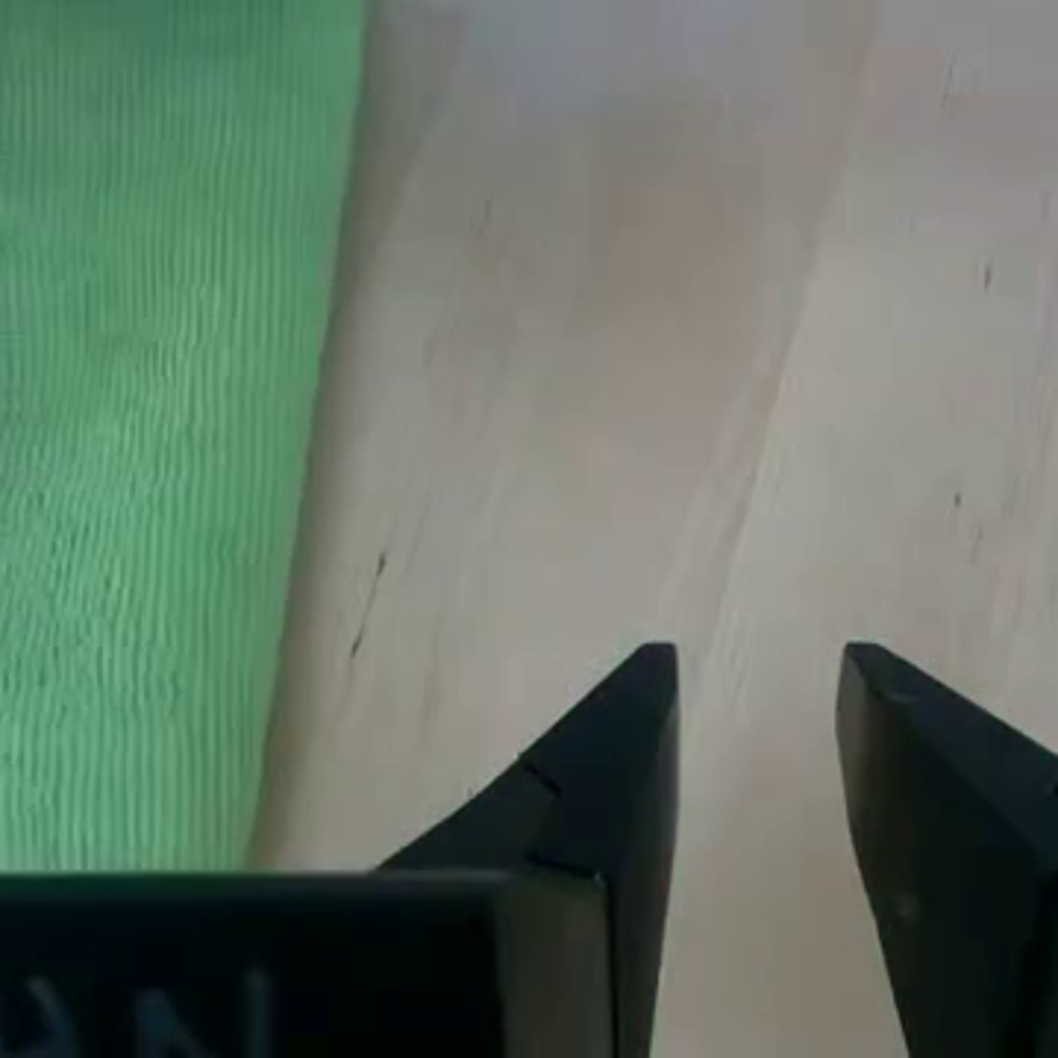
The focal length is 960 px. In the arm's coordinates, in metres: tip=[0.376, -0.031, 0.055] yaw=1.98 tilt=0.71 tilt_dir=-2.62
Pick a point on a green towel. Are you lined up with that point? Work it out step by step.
Green towel: at (33, 739)
Where the gripper would land, going straight down: (761, 768)
Offset right in the image ≈ -0.132 m
Offset up in the image ≈ 0.005 m
Image right, in the arm's axes = (cos(yaw), sin(yaw)) = (cos(1.98), sin(1.98)) = (-0.398, 0.917)
Image up, in the arm's axes = (-sin(yaw), cos(yaw)) = (-0.917, -0.398)
Move = offset right * image right + offset up * image up = -0.132 * (-0.398, 0.917) + 0.005 * (-0.917, -0.398) = (0.048, -0.123) m
Target = tip + move = (0.376, -0.031) + (0.048, -0.123) = (0.424, -0.154) m
Length of the move = sqrt(0.048^2 + (-0.123)^2) = 0.132 m
Lined up (within 0.02 m)? 0.132 >= 0.02, so no
